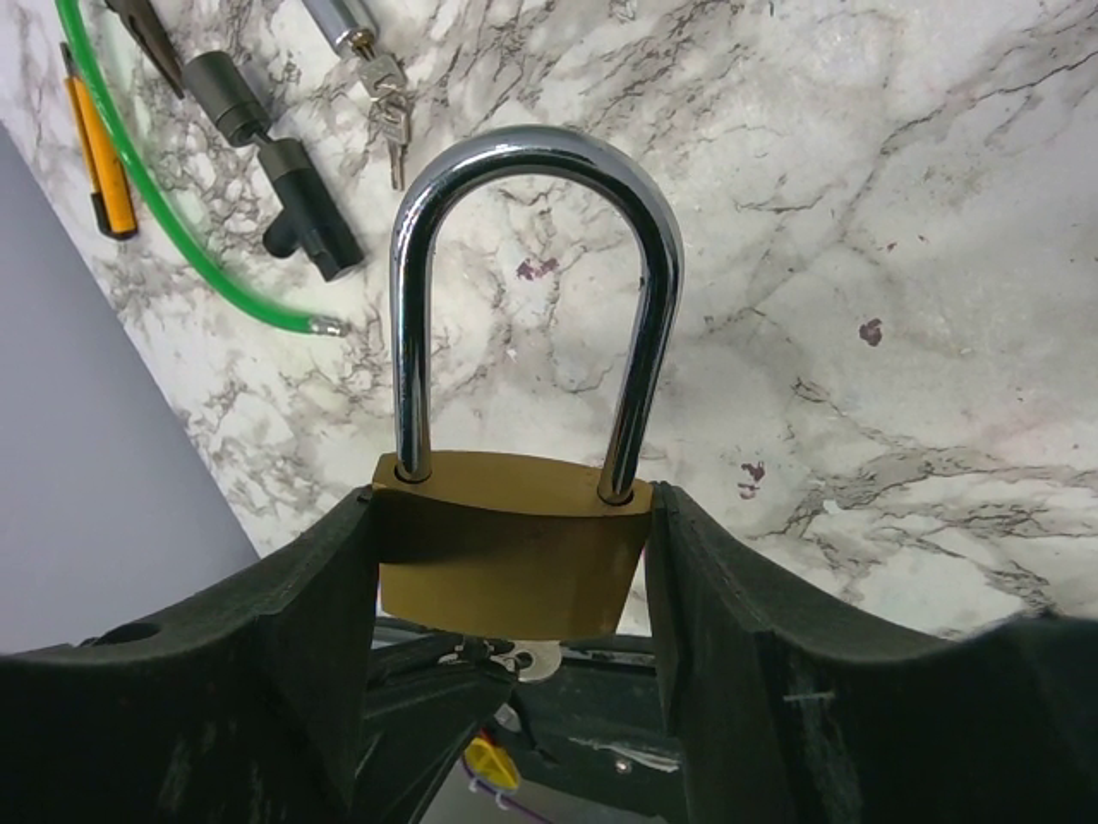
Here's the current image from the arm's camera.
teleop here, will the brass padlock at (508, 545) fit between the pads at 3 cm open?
no
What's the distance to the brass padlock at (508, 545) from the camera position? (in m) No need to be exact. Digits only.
0.13
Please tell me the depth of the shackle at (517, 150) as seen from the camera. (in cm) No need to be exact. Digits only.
10
